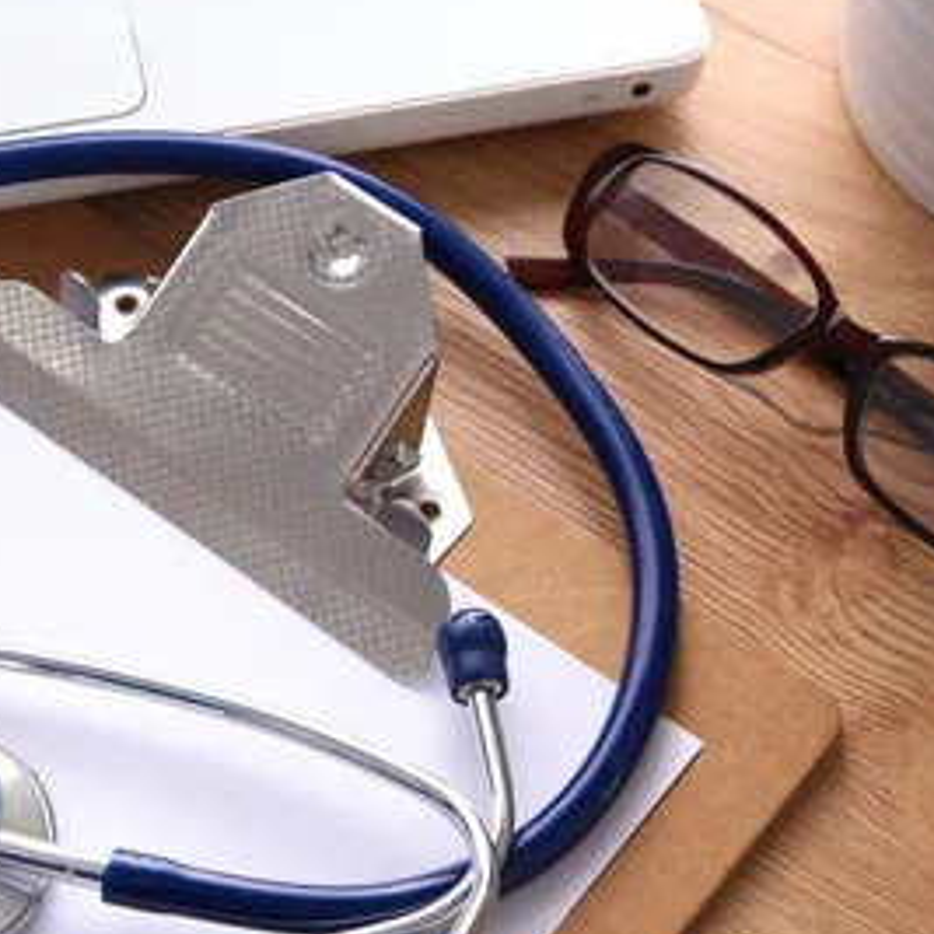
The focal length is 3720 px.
(1) What does the metal clipboard clip measure across?
Solution: 9.3 cm
